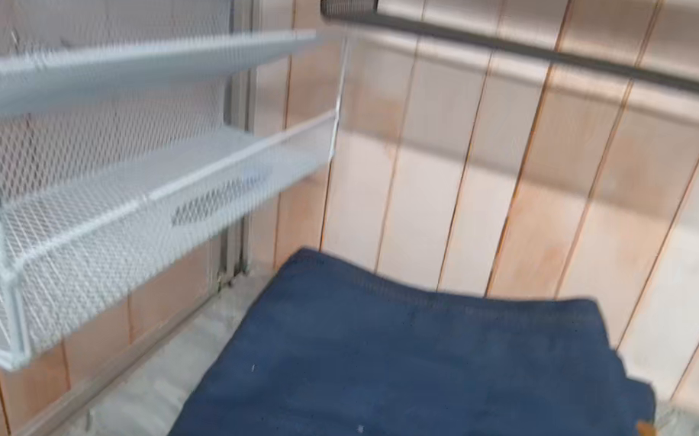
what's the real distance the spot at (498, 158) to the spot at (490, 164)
0.009 meters

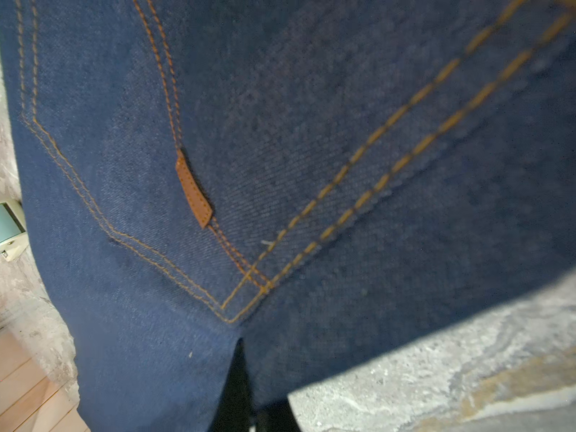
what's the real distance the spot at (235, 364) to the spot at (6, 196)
0.359 meters

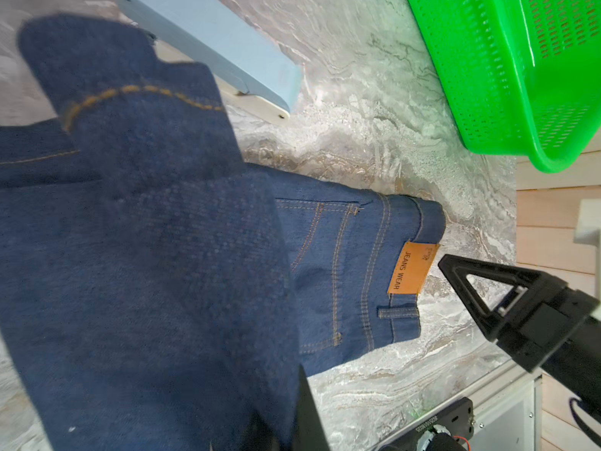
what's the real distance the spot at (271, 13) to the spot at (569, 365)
0.373 meters

